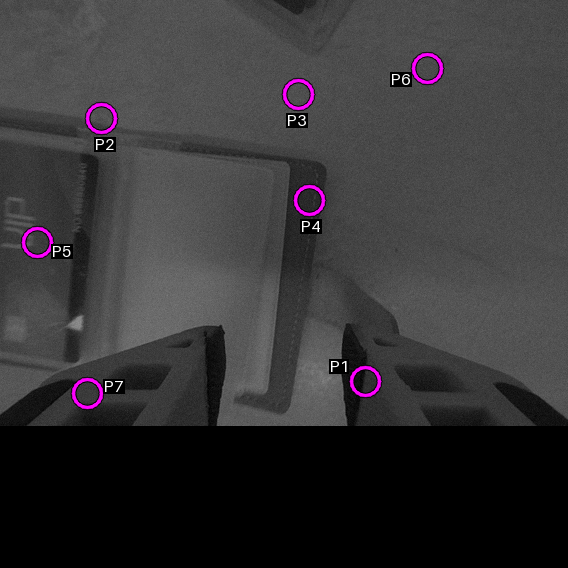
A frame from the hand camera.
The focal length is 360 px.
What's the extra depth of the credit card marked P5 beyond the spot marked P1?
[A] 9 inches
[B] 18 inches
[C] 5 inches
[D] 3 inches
[D]

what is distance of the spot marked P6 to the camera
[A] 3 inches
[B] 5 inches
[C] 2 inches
[B]

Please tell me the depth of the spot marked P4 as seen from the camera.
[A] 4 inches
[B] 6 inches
[B]

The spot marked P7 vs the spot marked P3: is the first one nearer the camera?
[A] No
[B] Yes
[B]

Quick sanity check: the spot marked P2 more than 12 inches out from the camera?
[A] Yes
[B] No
[B]

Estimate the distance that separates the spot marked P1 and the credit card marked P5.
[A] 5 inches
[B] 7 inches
[A]

